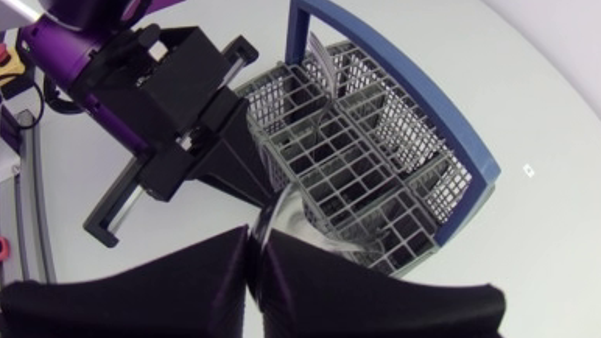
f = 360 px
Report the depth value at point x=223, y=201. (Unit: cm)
40
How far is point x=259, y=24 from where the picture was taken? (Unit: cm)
56
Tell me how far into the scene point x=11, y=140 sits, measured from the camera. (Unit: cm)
35
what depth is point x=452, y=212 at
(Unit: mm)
222
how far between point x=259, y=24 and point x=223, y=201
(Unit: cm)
32
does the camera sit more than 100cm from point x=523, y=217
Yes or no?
no
